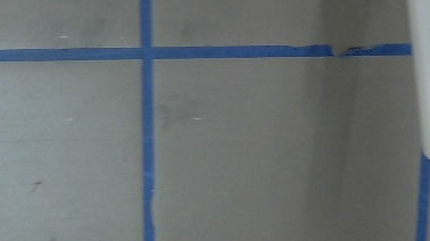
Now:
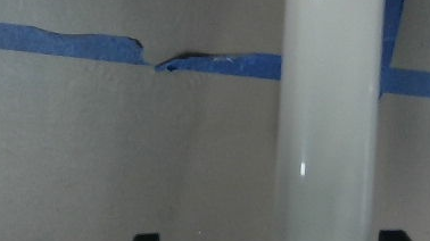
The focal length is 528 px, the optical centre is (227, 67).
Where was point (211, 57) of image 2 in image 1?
[362, 48]
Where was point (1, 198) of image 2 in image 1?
[268, 133]
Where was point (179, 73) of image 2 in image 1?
[349, 57]
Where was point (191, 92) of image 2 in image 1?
[355, 66]
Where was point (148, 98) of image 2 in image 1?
[336, 71]
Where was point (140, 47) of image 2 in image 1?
[331, 48]
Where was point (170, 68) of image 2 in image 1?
[345, 55]
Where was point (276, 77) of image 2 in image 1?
[391, 54]
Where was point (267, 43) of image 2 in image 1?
[385, 39]
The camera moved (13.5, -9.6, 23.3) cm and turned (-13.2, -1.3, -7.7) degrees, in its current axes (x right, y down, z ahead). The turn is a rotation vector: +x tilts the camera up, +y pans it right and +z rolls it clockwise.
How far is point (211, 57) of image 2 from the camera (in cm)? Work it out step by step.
Same point in image 1: (362, 48)
Lens distortion: small
Corrected for the turn = (362, 48) rotated by (13.2, 1.3, 7.7) degrees = (389, -57)
Parallax in x = 389 - 211 = 178 px
Pixels from centre = 389 - 227 = 162 px
Depth = (focal length × move right - pixels from centre × move ahead) / parallax = (528 × 13.5 - 162 × 23.3) / 178 = (7128 - 3774.6) / 178 = 3353.4 / 178 = 18.8 cm
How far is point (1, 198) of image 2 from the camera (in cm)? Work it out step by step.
Same point in image 1: (268, 133)
Lens distortion: small
Corrected for the turn = (268, 133) rotated by (13.2, 1.3, 7.7) degrees = (279, 17)
Parallax in x = 279 - 1 = 278 px
Pixels from centre = 279 - 227 = 52 px
Depth = (focal length × move right - pixels from centre × move ahead) / parallax = (528 × 13.5 - 52 × 23.3) / 278 = (7128 - 1211.6) / 278 = 5916.4 / 278 = 21.3 cm
